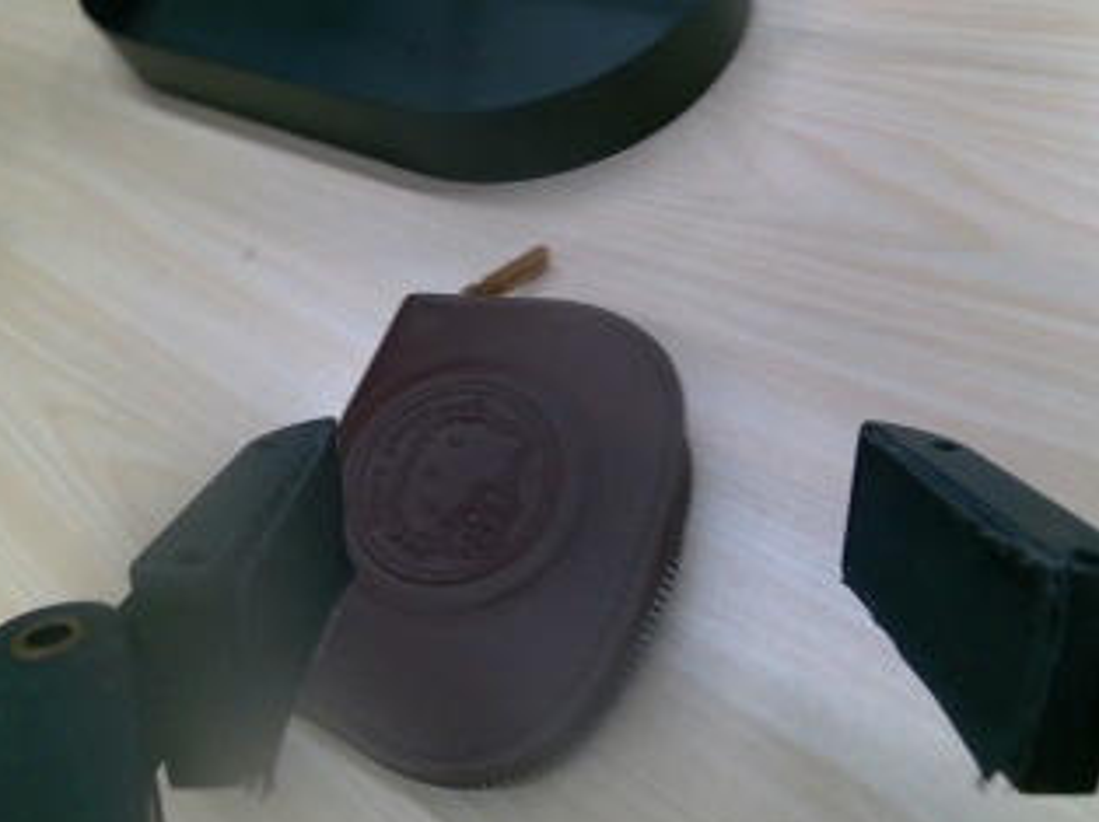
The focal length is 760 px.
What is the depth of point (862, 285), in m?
0.19
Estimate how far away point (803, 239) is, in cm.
20.5
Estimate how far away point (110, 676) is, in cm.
6.0
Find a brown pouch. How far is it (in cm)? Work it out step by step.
Pixel: (509, 435)
Endpoints: (469, 784), (536, 302)
Span in the image = sqrt((536 - 469)**2 + (784 - 302)**2) = 487 px
Real span ~ 10.7 cm
Distance from the camera = focal length * real span / span in the image = 760 * 10.7 / 487 = 16.7 cm
